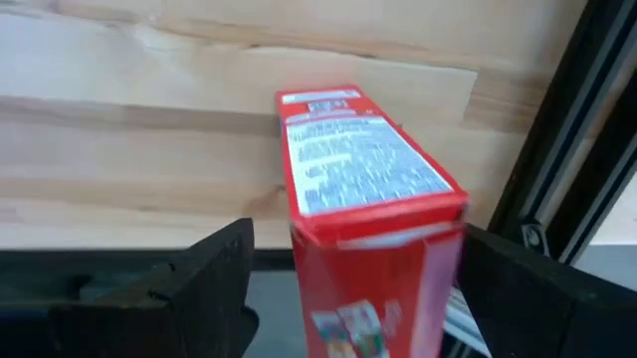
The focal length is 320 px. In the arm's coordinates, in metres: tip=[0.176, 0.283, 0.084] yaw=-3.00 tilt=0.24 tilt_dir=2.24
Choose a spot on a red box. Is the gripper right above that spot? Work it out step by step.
Red box: at (379, 202)
Spot straight below the gripper: (354, 233)
Error right in the image ~ 0.001 m
Error up in the image ~ 0.026 m
Image right, in the arm's axes = (cos(yaw), sin(yaw)) = (cos(-3.00), sin(-3.00)) = (-0.990, -0.141)
Image up, in the arm's axes = (-sin(yaw), cos(yaw)) = (0.141, -0.990)
Move = error right * image right + error up * image up = 0.001 * (-0.990, -0.141) + 0.026 * (0.141, -0.990) = (0.003, -0.026) m
New position = tip + move = (0.176, 0.283) + (0.003, -0.026) = (0.179, 0.257) m
Length of the move = sqrt(0.003**2 + (-0.026)**2) = 0.026 m
Lined up (within 0.02 m)? 0.026 >= 0.02, so no
